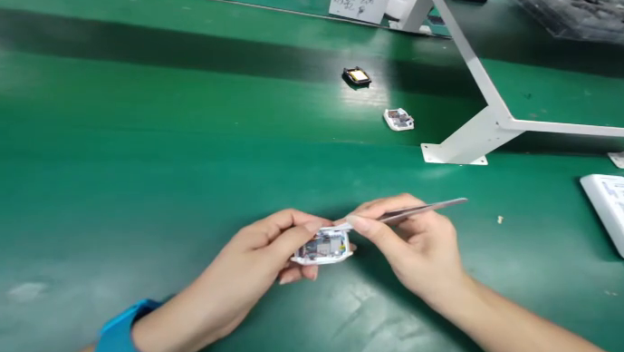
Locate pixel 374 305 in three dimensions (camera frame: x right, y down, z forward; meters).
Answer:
(0.062, 0.157, 0.302)

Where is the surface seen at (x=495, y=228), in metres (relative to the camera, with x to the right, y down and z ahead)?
(0.227, 0.088, 0.343)

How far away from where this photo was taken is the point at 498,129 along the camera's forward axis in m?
0.264

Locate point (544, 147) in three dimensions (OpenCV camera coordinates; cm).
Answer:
(37.7, -5.4, 40.2)

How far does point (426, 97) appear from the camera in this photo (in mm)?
442

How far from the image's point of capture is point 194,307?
0.233 meters

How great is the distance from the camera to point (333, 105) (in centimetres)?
42.1

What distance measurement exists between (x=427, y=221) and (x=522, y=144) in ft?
1.011

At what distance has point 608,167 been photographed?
40.5 centimetres

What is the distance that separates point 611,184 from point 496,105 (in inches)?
11.11

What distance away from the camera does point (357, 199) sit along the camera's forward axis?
0.348m

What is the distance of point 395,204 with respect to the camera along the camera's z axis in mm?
244

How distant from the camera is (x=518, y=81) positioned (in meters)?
0.273

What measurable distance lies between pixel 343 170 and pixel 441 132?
180 millimetres

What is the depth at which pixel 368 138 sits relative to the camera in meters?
0.385
